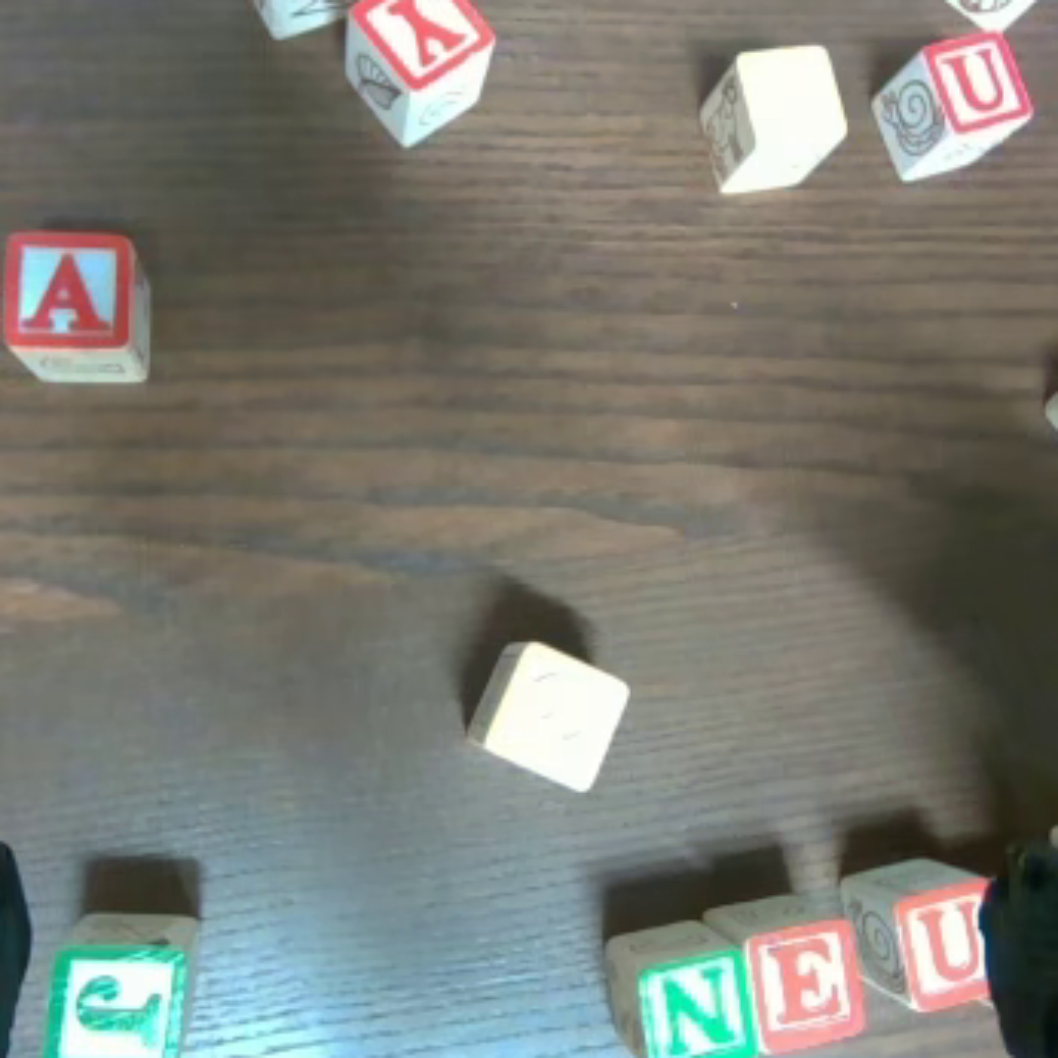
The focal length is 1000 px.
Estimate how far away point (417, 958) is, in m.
0.271
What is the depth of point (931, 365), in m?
0.321
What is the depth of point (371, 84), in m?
0.285
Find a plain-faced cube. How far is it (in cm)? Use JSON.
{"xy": [772, 114], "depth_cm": 28.7}
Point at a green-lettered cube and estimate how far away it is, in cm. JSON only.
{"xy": [677, 970], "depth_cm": 25.3}
